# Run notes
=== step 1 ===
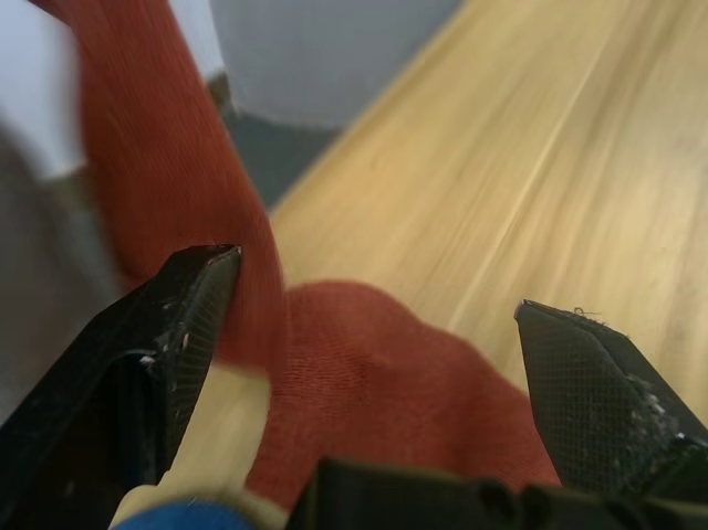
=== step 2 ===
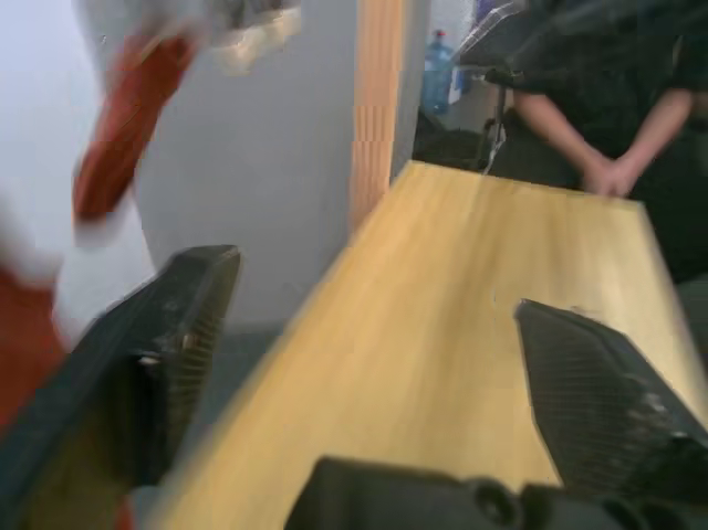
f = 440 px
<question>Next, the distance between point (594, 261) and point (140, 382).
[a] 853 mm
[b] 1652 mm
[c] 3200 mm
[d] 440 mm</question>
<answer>[d] 440 mm</answer>
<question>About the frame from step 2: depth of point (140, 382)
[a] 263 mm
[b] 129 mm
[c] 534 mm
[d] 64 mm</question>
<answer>[d] 64 mm</answer>
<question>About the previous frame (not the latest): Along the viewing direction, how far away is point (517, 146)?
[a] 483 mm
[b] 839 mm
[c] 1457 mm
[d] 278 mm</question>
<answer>[d] 278 mm</answer>
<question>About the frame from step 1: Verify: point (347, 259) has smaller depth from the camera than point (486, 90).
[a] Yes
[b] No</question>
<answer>[a] Yes</answer>
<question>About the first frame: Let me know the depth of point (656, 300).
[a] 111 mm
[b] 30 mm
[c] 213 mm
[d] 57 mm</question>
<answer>[c] 213 mm</answer>
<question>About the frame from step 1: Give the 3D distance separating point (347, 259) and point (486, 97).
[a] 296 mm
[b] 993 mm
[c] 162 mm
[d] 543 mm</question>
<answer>[c] 162 mm</answer>
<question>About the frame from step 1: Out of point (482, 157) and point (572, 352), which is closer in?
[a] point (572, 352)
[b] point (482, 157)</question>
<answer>[a] point (572, 352)</answer>
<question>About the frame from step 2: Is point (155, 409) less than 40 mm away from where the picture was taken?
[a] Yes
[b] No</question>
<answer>[b] No</answer>
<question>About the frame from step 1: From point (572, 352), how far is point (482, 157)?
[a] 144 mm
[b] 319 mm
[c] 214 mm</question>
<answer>[c] 214 mm</answer>
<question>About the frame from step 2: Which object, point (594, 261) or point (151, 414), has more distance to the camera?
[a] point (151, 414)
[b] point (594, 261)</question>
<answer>[b] point (594, 261)</answer>
